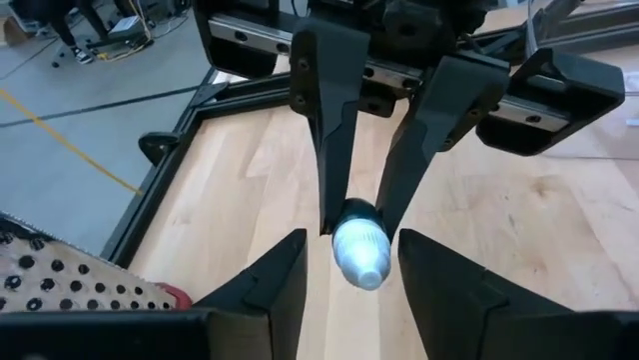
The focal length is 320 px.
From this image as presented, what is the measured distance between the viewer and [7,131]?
10.125 feet

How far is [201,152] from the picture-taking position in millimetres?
506

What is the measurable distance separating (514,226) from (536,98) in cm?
19.0

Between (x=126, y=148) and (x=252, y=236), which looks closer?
(x=252, y=236)

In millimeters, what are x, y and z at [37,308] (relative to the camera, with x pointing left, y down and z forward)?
(169, 74, 190)

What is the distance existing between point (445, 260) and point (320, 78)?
0.08 m

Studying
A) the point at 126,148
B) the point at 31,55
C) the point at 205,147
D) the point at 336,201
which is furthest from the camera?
the point at 31,55

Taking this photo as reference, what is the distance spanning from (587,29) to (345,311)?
478 mm

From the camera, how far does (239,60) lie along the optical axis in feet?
0.55

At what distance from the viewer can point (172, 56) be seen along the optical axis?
10.744 ft

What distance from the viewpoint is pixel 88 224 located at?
184.7 cm

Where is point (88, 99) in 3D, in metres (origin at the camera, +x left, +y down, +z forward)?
(2.272, -0.815, 3.107)

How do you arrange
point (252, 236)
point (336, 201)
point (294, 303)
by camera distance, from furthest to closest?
point (252, 236) → point (336, 201) → point (294, 303)

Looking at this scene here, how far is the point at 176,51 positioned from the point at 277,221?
11.764 ft

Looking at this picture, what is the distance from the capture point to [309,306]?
30.0 cm

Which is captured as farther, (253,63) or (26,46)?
(26,46)

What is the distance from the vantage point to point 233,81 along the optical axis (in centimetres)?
62.4

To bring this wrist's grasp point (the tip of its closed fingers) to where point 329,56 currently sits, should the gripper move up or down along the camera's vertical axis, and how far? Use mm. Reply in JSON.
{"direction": "up", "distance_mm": 67}

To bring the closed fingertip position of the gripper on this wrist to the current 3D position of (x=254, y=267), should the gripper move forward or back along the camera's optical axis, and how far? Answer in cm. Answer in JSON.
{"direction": "back", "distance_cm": 3.3}

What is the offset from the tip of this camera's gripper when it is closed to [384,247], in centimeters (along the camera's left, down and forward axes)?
(-0.9, 0.1, -1.0)

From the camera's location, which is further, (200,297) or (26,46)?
(26,46)

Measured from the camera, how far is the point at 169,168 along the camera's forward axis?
0.48m

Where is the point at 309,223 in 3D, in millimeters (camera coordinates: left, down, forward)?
(15, 45, 362)

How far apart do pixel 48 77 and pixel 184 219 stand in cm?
483.4

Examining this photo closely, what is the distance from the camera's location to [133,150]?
2.26 m

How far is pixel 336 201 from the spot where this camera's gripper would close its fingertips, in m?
0.02

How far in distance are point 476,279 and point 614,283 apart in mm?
269
